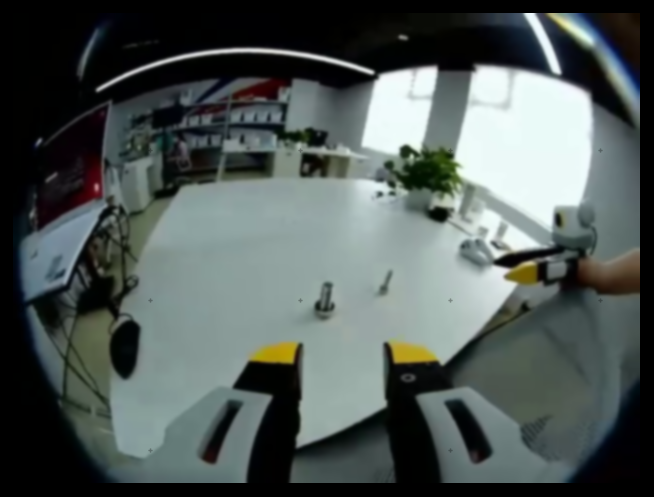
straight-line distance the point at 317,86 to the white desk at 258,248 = 5754 mm
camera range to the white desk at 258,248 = 505 mm
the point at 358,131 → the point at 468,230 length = 4140 mm
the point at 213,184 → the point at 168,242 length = 596 mm
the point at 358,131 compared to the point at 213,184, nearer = the point at 213,184
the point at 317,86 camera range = 4216 mm
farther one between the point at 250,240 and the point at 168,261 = the point at 250,240
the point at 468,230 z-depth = 910 mm
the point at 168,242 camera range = 448 mm
